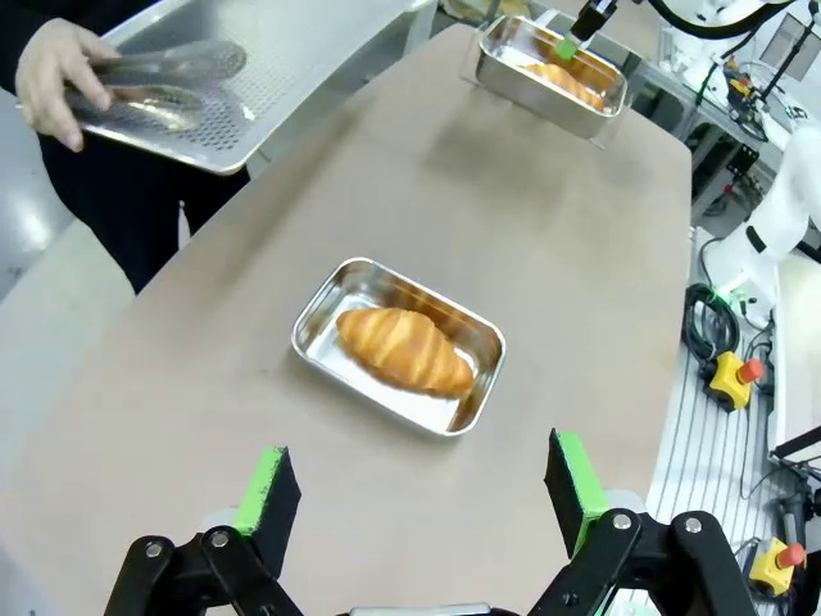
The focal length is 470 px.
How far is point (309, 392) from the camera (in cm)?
44.1
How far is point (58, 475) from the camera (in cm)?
33.8
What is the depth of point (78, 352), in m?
1.21
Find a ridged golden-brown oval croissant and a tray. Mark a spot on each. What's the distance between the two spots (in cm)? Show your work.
Ridged golden-brown oval croissant: at (398, 343), depth ≈ 43.6 cm
Tray: at (361, 282), depth ≈ 48.5 cm
Offset in the image plane ≈ 7.2 cm
Depth offset = 48.5 - 43.6 = 4.9 cm
Straight-line distance = sqrt(offset in the image plane^2 + depth offset^2) = sqrt(7.2^2 + 4.9^2) = 8.7 cm
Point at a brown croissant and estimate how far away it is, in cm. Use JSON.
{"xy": [554, 73], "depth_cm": 49.1}
